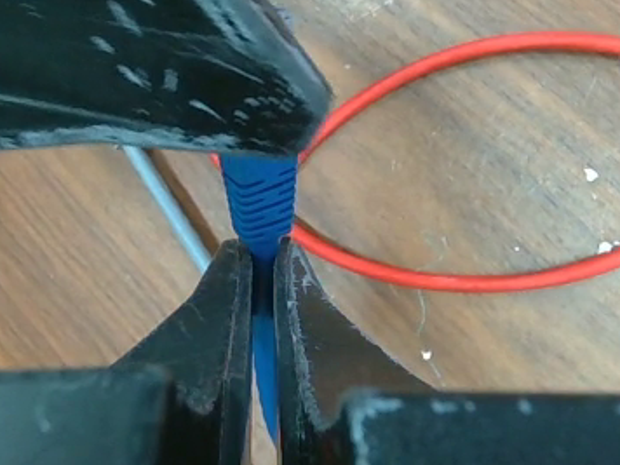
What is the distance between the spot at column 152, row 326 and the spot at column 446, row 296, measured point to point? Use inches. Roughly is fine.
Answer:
About 5 in.
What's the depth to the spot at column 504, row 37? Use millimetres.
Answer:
About 244 mm.
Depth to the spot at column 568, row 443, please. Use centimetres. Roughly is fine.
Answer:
About 3 cm.
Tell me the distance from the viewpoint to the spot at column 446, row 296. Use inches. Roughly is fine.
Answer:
About 10 in.
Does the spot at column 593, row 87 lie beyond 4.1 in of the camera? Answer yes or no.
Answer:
Yes.
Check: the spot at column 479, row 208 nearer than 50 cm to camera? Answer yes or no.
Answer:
Yes.
